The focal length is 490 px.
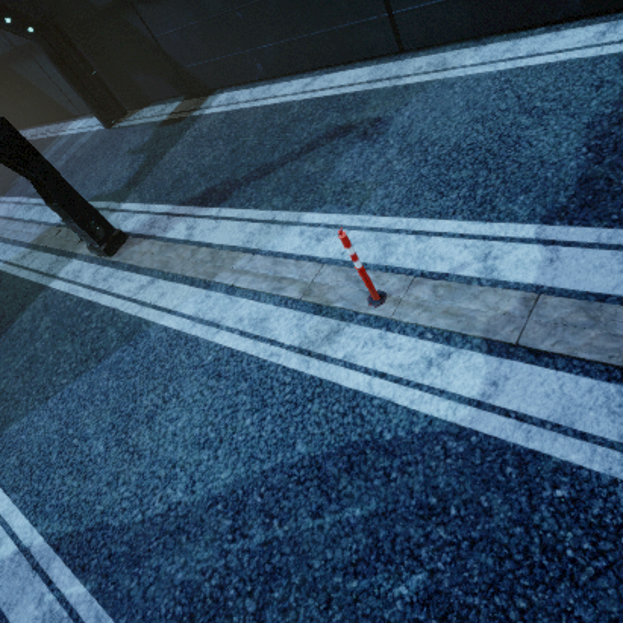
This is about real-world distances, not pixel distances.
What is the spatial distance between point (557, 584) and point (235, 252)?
5448 millimetres

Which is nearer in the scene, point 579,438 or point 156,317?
point 579,438

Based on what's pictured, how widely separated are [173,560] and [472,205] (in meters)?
4.68

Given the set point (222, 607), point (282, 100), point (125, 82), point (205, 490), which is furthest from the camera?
point (125, 82)

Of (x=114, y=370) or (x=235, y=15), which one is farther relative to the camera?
(x=235, y=15)

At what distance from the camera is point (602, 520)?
9.82 ft

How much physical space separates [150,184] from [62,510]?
6.75m

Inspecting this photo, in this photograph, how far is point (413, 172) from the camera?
6.27 meters

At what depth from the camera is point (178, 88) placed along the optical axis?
12.4 metres

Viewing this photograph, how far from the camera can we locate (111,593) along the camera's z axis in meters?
4.31

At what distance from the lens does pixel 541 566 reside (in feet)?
9.77

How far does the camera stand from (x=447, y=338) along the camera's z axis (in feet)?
14.6

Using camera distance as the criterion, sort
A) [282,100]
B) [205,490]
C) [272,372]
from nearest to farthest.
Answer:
[205,490] → [272,372] → [282,100]

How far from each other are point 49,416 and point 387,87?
7.05 meters

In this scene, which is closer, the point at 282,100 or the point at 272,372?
the point at 272,372

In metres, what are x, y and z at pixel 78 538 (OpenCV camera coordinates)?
(-2.44, 2.39, 4.92)

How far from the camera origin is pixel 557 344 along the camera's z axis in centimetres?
388

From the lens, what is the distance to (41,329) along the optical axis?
828 centimetres

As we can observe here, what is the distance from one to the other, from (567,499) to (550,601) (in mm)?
655

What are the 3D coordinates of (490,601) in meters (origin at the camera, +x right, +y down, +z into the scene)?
(1.15, 1.87, 2.98)

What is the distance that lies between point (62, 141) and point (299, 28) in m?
9.82

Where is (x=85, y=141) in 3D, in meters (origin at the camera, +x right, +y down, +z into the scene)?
(-6.43, -4.76, 14.30)

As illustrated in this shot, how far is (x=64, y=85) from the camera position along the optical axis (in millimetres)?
15325
